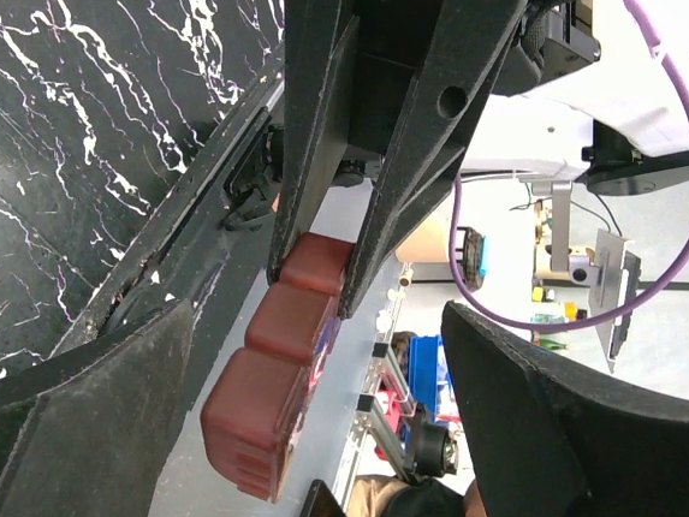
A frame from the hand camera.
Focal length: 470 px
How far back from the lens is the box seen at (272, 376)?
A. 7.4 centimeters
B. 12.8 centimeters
B
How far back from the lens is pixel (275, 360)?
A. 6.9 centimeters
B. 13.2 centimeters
B
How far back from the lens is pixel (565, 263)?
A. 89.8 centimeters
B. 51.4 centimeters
A
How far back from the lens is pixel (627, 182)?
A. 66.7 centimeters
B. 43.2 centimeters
B
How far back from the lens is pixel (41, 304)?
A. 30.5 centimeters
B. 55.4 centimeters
A
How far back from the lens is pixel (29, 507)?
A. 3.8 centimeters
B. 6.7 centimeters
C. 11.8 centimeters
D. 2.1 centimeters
B
